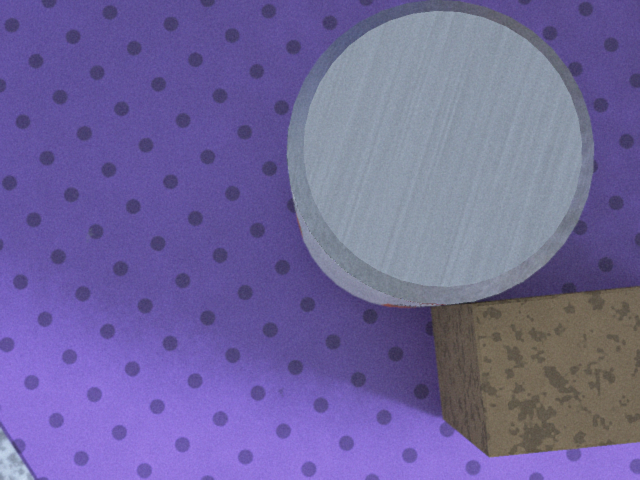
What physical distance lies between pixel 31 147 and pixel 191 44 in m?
0.066

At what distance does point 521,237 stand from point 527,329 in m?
0.028

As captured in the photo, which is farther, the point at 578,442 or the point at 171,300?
the point at 171,300

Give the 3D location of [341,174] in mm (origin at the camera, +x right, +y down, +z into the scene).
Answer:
(5, -15, 232)

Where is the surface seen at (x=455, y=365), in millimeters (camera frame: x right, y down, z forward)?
(40, 37, 290)

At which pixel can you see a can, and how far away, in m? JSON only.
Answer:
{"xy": [437, 155], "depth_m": 0.233}

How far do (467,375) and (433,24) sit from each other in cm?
9.5

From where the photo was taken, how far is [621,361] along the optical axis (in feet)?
0.810

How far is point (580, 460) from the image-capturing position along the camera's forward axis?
33.6 cm

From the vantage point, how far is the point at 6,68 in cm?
34.6

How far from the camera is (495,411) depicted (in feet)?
0.806

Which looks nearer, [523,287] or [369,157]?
[369,157]

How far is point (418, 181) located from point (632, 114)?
0.145 meters

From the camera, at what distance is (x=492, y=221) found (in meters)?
0.232

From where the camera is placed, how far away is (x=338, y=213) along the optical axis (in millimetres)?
232

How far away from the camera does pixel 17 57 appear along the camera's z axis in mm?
346

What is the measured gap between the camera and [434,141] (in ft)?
0.764
